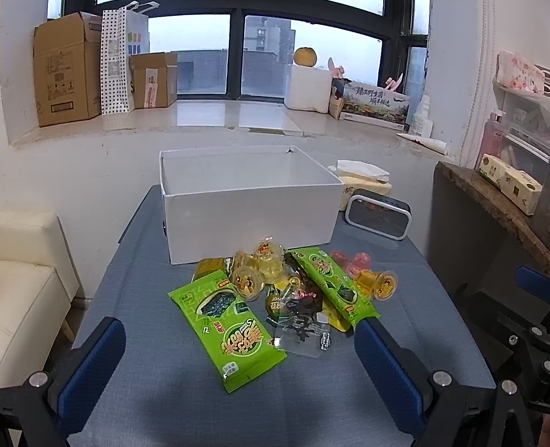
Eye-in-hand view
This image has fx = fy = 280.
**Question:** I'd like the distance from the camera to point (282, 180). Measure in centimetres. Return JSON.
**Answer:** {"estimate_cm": 63.0}

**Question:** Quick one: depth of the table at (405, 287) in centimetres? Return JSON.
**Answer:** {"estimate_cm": 42.7}

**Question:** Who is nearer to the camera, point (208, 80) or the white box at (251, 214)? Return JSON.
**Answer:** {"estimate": "white box at (251, 214)"}

